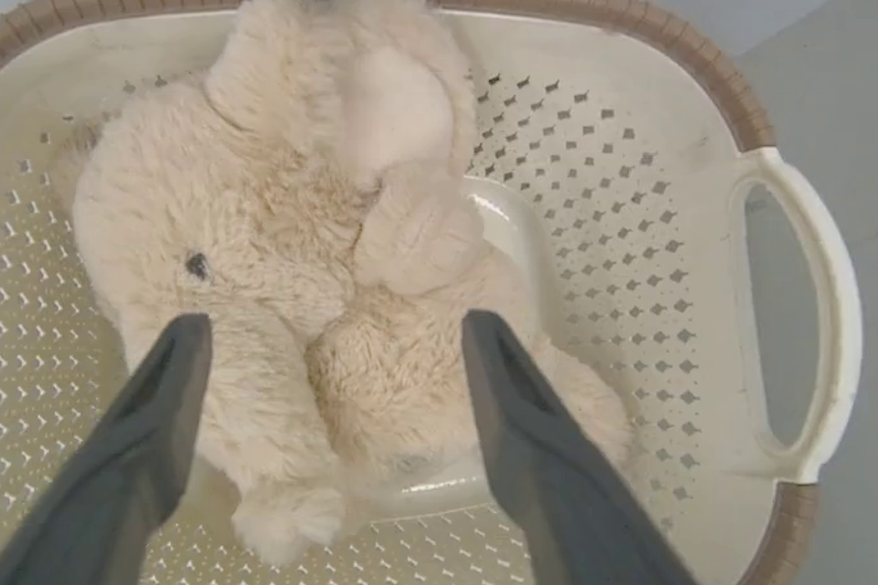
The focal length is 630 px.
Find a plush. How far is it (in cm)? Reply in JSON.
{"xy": [259, 207], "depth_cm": 20.1}
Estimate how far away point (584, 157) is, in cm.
30.3
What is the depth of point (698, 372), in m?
0.26
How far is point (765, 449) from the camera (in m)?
0.22
